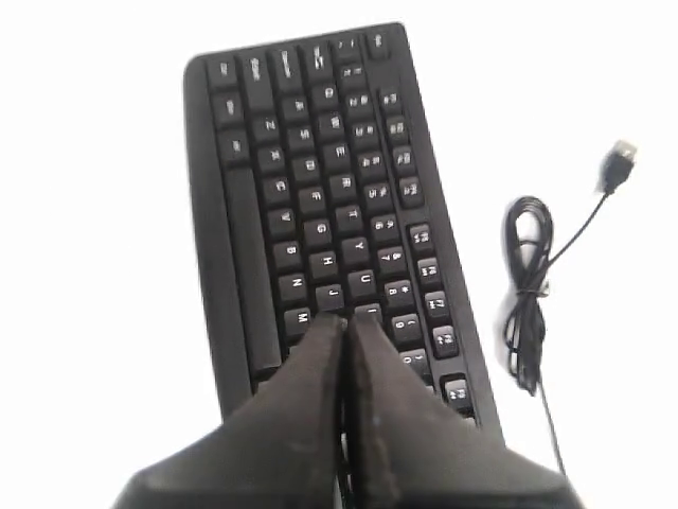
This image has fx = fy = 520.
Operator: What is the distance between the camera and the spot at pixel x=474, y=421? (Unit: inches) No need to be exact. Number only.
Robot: 11
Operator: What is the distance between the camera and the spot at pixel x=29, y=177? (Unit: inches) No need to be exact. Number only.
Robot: 12
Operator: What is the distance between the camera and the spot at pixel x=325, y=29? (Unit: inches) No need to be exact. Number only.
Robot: 13
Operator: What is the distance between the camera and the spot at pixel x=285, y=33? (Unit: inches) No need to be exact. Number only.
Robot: 13
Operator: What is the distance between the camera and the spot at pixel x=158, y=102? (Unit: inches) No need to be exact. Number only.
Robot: 13
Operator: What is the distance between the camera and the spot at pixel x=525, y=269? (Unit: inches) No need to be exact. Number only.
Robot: 12
